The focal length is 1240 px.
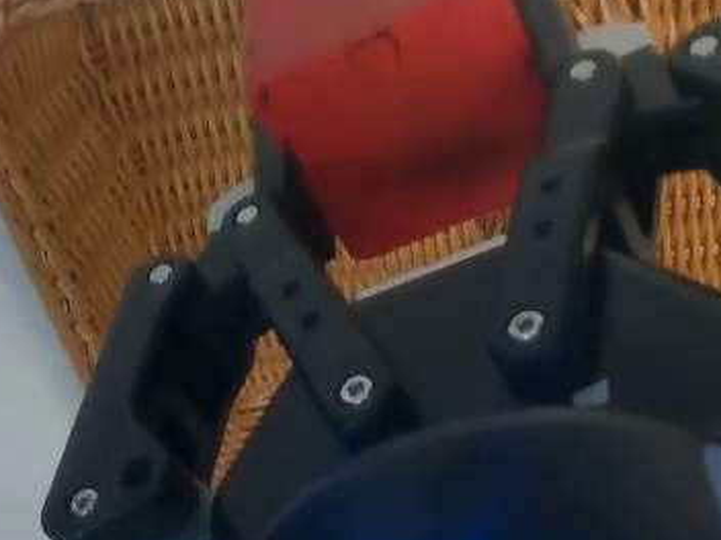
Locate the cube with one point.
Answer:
(398, 84)

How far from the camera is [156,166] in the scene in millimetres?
469

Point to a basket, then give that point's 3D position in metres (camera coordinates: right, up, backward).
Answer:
(68, 154), at (-0.102, 0.040, -0.428)

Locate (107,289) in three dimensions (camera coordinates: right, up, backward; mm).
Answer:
(-96, -7, -466)

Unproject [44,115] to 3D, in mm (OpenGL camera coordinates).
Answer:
(-105, 52, -408)

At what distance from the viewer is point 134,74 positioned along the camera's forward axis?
1.429ft

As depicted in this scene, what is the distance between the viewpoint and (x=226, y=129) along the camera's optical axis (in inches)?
18.12

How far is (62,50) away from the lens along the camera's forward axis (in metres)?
0.412

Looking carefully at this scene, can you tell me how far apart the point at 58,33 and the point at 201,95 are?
0.061 meters

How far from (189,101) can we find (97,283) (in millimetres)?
76

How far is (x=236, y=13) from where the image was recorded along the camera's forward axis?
16.72 inches

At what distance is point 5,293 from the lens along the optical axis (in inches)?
20.54

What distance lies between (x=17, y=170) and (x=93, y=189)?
5.2cm

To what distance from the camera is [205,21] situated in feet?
1.394

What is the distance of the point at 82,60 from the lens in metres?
0.428

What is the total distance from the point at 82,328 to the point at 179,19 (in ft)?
0.390
